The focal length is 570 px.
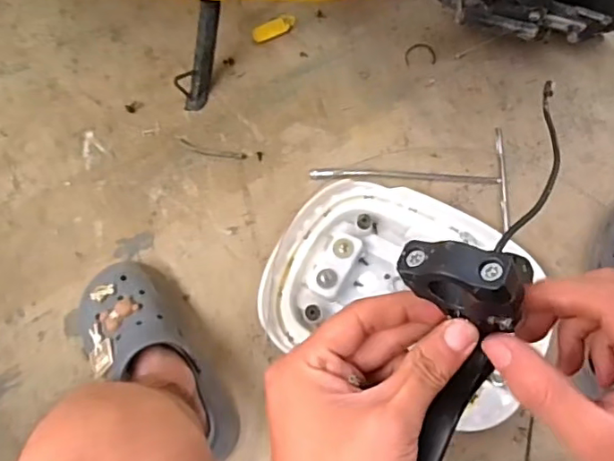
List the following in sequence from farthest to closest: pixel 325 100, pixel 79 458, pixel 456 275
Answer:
pixel 325 100 → pixel 79 458 → pixel 456 275

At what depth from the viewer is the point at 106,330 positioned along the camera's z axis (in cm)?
71.3

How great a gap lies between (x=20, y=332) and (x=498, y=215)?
2.084 feet

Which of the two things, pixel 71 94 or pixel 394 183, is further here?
pixel 71 94

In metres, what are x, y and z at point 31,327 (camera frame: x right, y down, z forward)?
(-0.336, 0.119, 0.787)

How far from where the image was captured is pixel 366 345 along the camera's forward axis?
0.895 feet

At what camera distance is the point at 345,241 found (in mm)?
755

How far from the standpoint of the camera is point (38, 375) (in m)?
0.76

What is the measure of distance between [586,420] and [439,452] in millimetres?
65

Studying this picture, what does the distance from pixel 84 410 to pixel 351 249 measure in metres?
0.48

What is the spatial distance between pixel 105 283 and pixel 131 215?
0.409 feet

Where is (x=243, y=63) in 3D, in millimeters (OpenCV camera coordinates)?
(-93, -263, 912)

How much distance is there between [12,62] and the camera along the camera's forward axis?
3.094 ft

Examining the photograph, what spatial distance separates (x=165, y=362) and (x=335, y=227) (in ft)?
0.88

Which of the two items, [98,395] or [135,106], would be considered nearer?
[98,395]

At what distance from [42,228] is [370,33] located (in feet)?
1.83

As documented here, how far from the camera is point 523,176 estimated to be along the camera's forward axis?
0.79 meters

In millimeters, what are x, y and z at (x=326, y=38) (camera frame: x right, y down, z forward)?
(35, -311, 918)

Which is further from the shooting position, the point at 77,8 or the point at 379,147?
the point at 77,8

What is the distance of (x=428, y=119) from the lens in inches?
33.31

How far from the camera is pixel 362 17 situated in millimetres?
923

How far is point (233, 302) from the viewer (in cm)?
78.3

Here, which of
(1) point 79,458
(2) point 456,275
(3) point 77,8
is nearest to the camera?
(2) point 456,275
